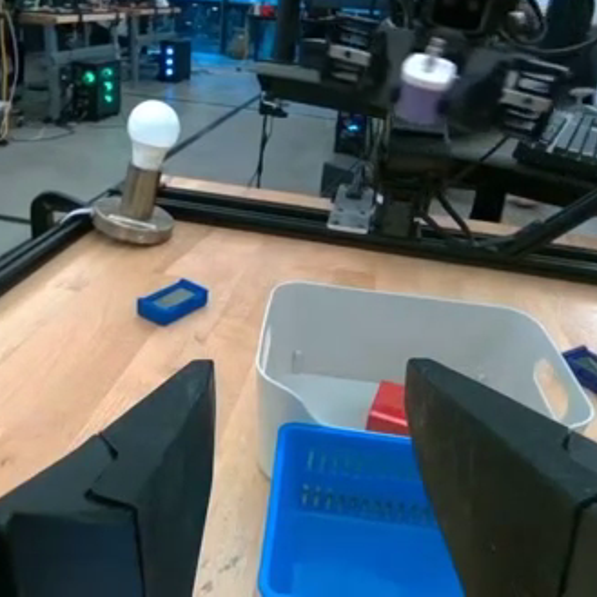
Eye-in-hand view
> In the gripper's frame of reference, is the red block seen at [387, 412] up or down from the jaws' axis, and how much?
You'd move 16.9 cm down.
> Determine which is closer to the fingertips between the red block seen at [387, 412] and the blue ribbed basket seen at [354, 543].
The blue ribbed basket — that one's closer.
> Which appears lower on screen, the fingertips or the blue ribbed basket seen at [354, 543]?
The blue ribbed basket seen at [354, 543] is lower in the photo.
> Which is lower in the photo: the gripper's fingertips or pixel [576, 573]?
In the photo, pixel [576, 573] appears lower than the gripper's fingertips.
